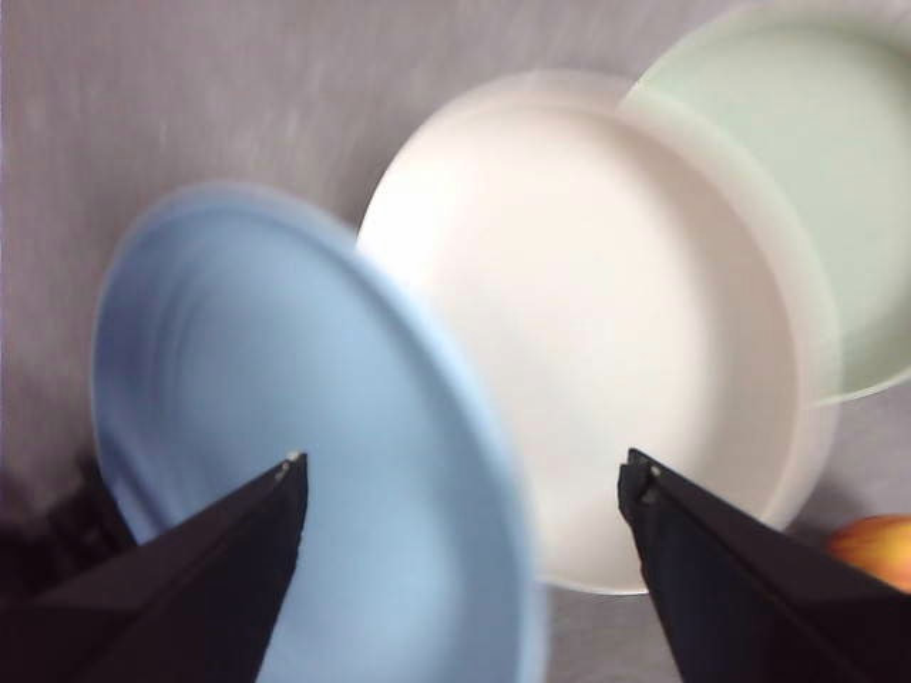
Which side edge of the image is the red apple at pixel (874, 544) not close to, right or left? left
Left or right: which direction should I push the red apple at pixel (874, 544) to widen its gap from the photo's centre line? right
